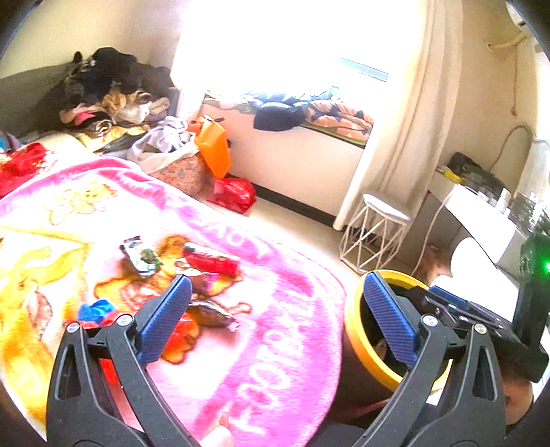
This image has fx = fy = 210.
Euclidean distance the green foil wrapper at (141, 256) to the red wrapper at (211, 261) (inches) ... 4.6
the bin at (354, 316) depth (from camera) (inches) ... 10.4
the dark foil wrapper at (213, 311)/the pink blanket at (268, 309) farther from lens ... pink blanket
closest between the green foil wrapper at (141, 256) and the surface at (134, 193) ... green foil wrapper at (141, 256)
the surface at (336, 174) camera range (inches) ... 57.0
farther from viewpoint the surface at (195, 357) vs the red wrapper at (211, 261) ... red wrapper at (211, 261)
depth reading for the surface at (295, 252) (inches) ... 16.4
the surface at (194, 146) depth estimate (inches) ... 51.1
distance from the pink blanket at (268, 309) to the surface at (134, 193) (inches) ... 16.5
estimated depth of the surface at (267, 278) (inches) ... 13.3
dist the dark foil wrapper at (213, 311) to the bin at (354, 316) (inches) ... 7.6
